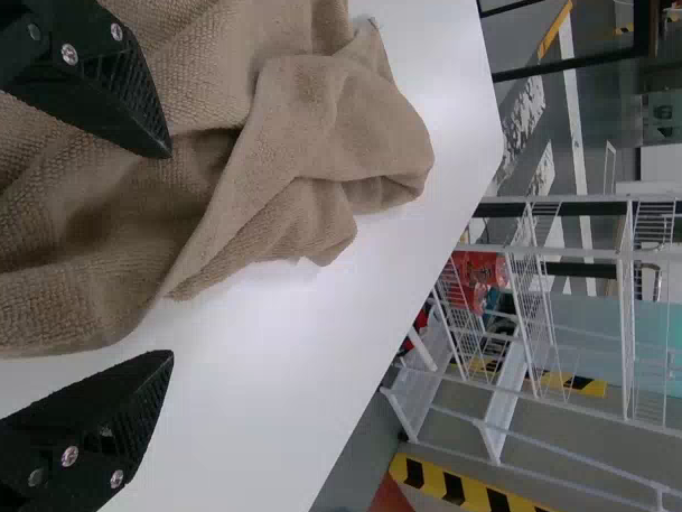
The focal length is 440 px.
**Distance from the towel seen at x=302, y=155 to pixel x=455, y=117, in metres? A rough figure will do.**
0.35 m

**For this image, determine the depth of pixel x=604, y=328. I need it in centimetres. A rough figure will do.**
208 cm

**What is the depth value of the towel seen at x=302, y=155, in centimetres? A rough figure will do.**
26 cm

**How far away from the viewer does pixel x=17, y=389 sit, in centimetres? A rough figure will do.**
20 cm

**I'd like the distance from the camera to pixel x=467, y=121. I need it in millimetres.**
576 mm

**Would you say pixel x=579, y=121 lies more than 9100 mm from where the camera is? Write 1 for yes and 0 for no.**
0

